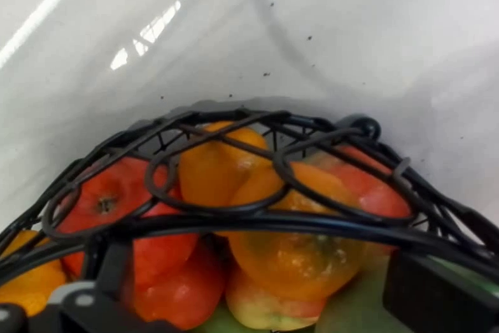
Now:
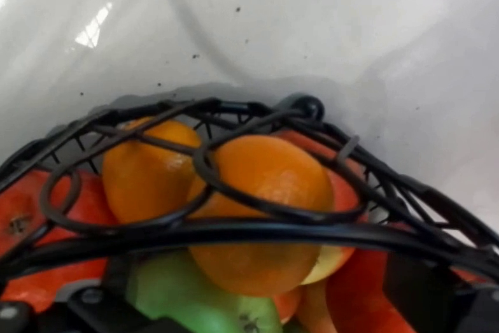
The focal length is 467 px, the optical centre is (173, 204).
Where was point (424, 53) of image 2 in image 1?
[478, 88]
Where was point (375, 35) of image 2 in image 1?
[434, 69]
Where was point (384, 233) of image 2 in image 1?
[430, 240]
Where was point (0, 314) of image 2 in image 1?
on the gripper
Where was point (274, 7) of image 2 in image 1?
[345, 37]
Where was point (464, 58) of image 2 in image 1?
out of view
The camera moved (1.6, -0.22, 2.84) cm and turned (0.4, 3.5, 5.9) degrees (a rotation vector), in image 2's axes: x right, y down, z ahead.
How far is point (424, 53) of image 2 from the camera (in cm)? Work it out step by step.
Match in image 1: (478, 88)
Lens distortion: small
Corrected for the turn = (478, 88) rotated by (-0.4, -3.5, -5.9) degrees = (426, 67)
Parallax in y = 67 - 53 = 14 px
Pixels from centre = 67 - 204 = -137 px
Depth = (focal length * move down - pixels from centre * move ahead) / parallax = (467 * (-0.22) - (-137) * 2.84) / 14 = (-102.74 - (-389.08)) / 14 = 286.34 / 14 = 20.5 cm
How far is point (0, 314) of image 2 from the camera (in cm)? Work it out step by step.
Match in image 1: it moves with the camera, so can't triangulate
Depth by eye ~ 10.5 cm
